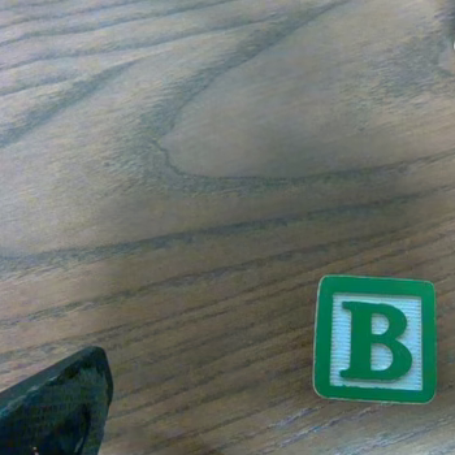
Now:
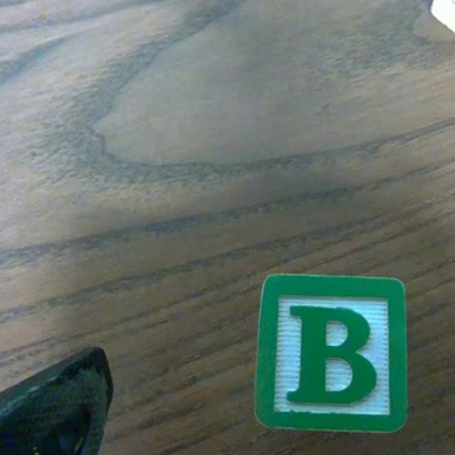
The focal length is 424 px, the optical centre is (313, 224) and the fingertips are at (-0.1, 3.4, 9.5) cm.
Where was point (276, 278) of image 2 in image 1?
[329, 279]
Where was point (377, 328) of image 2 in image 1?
[412, 320]
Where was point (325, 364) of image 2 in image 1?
[370, 349]
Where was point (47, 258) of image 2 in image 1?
[121, 255]
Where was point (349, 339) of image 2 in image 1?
[390, 329]
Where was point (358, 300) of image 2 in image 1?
[396, 298]
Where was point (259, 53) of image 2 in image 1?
[303, 80]
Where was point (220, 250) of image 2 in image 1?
[270, 252]
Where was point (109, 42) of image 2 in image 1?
[172, 66]
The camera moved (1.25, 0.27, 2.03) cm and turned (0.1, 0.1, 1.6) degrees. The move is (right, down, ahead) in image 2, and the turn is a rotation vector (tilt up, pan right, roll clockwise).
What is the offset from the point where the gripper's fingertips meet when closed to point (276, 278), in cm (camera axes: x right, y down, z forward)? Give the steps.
Match in image 1: (329, 279)
Lens distortion: small
Corrected for the turn = (329, 279) rotated by (-0.1, -0.1, -1.6) degrees = (330, 279)
Parallax in x = 330 - 276 = 54 px
Pixels from centre = 330 - 313 = 17 px
Depth = (focal length * move right - pixels from centre * move ahead) / parallax = (424 * 1.25 - 17 * 2.03) / 54 = (530 - 34.51) / 54 = 495.49 / 54 = 9.2 cm
Right of the camera = (x - centre x) * depth / focal length = (276 - 313) * 9.2 / 424 = -0.8 cm
Down from the camera = (y - centre y) * depth / focal length = (278 - 224) * 9.2 / 424 = 1.2 cm
Offset = (right, down, depth) - fingertips = (-0.8, 1.2, 9.2) - (-0.1, 3.4, 9.5) = (-0.7, -2.2, -0.3) cm
Would closing now pinch that exact spot? no
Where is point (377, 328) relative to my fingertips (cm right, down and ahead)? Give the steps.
Match in image 1: (412, 320)
Lens distortion: small
Corrected for the turn = (412, 320) rotated by (-0.1, -0.1, -1.6) degrees = (414, 318)
Parallax in x = 414 - 377 = 37 px
Pixels from centre = 414 - 313 = 101 px
Depth = (focal length * move right - pixels from centre * move ahead) / parallax = (424 * 1.25 - 101 * 2.03) / 37 = (530 - 205.03) / 37 = 324.97 / 37 = 8.8 cm
Right of the camera = (x - centre x) * depth / focal length = (377 - 313) * 8.8 / 424 = 1.3 cm
Down from the camera = (y - centre y) * depth / focal length = (328 - 224) * 8.8 / 424 = 2.2 cm
Offset = (right, down, depth) - fingertips = (1.3, 2.2, 8.8) - (-0.1, 3.4, 9.5) = (1.4, -1.2, -0.7) cm
Would closing now pinch that exact spot? maybe
